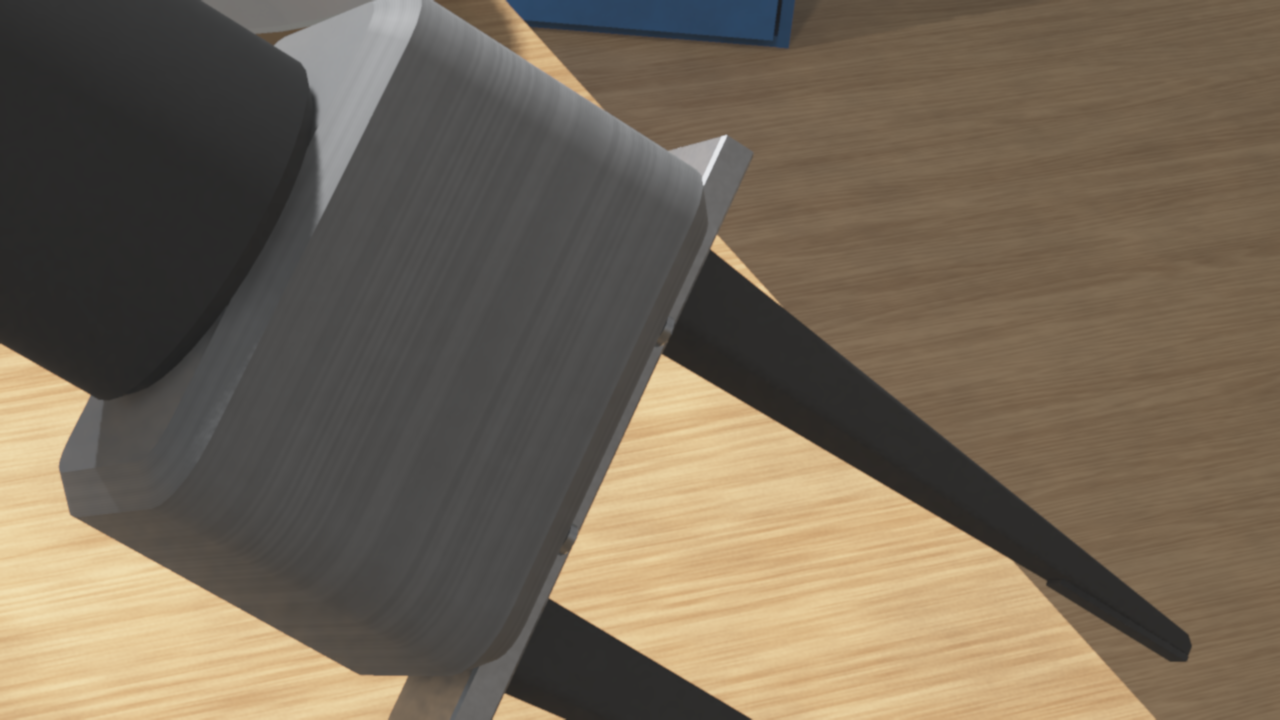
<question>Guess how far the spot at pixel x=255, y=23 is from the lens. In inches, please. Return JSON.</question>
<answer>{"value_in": 41.5}</answer>
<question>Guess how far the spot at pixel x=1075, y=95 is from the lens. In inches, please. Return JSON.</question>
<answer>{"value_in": 119.0}</answer>
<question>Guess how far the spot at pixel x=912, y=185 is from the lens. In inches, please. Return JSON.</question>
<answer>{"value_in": 112.8}</answer>
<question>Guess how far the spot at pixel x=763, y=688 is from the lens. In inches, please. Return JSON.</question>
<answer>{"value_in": 32.1}</answer>
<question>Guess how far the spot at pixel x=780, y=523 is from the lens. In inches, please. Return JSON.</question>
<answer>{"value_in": 34.3}</answer>
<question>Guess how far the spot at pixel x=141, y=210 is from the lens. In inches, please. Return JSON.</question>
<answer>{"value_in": 19.3}</answer>
